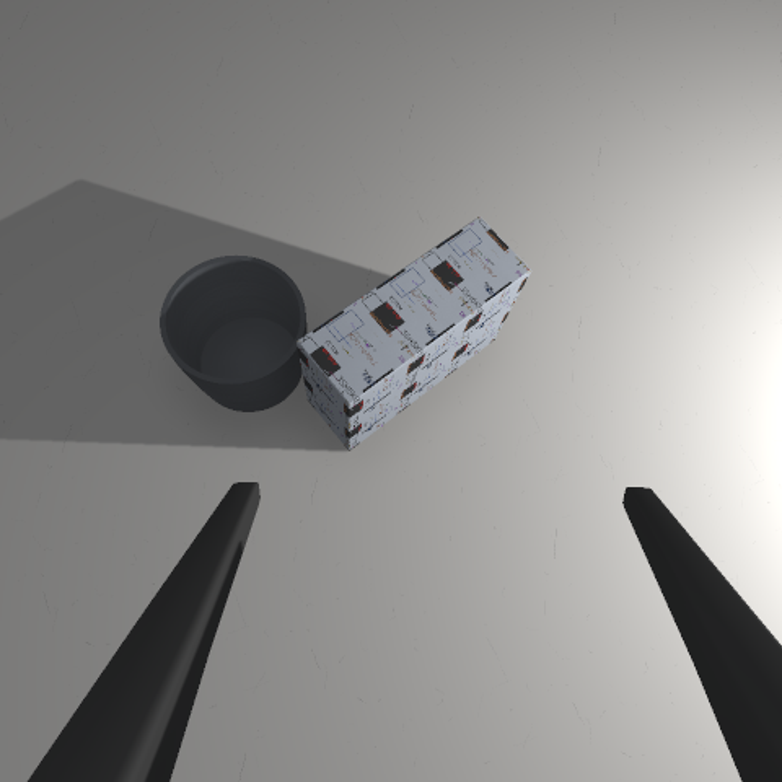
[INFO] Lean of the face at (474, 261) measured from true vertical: 90°
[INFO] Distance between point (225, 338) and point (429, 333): 0.20 metres
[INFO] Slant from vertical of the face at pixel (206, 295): 4°
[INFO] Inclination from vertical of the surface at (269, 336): 90°
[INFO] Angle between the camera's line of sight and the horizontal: 70°
